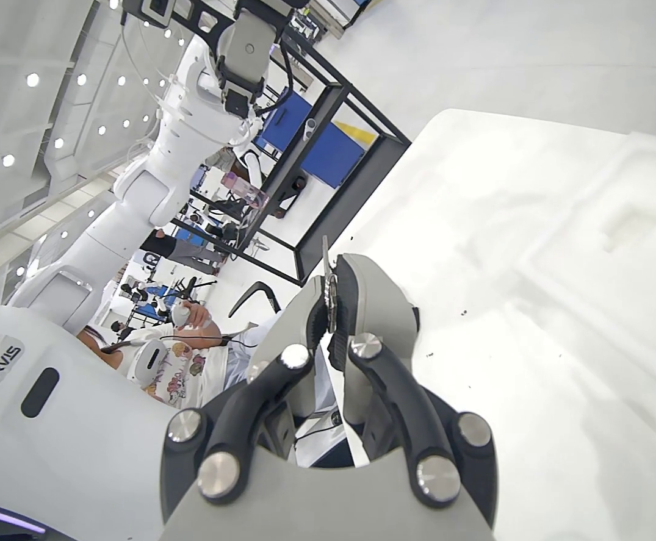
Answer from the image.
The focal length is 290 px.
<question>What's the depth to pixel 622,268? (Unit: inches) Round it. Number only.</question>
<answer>10</answer>
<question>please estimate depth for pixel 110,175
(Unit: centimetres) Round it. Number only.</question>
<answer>517</answer>
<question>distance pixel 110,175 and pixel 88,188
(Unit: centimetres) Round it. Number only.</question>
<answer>46</answer>
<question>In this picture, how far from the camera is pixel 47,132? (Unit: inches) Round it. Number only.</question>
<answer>151</answer>
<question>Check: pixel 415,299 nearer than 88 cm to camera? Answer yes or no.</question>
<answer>Yes</answer>
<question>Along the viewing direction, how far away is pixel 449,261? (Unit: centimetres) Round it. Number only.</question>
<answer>49</answer>
